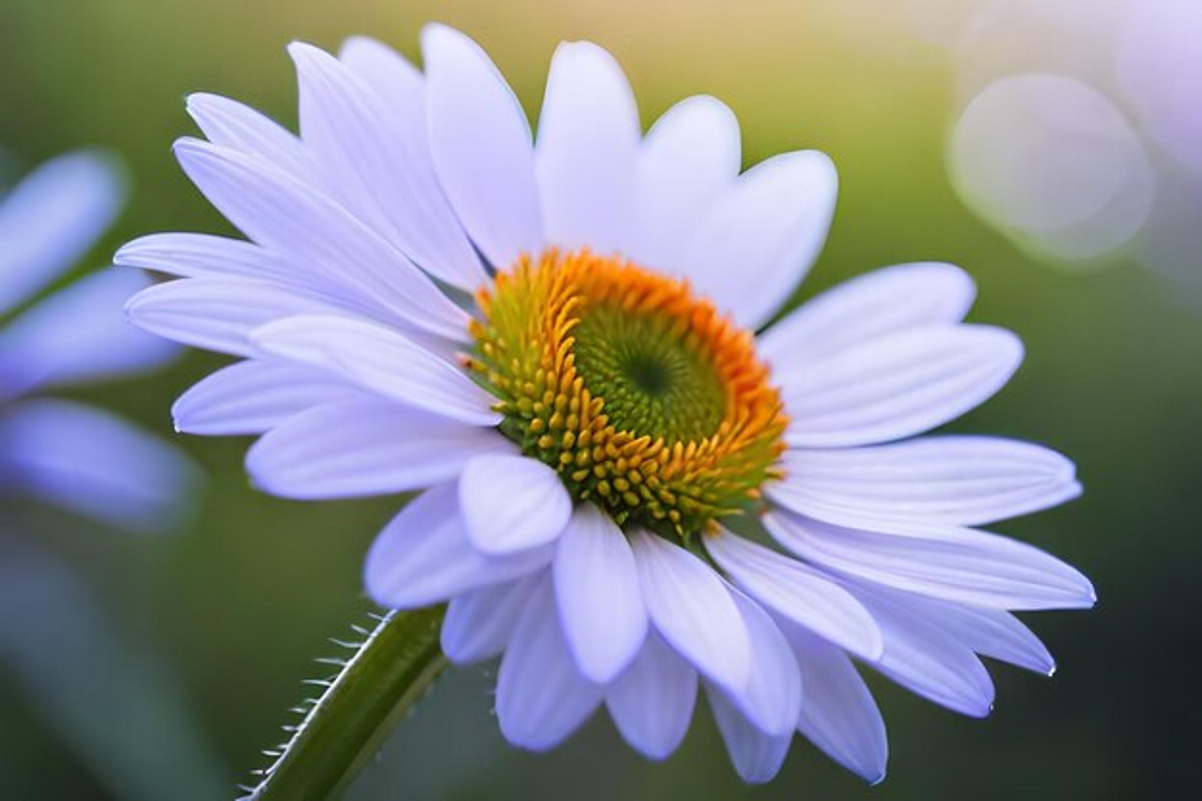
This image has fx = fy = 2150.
> Which item takes up more length in the real world, the daisy flower at (609, 402) or the green flower core at (630, 388)?
daisy flower
> The white petal at (937, 561) from the daisy flower at (609, 402), distance (inches)? No need to be exact. Leave out the unit.
1
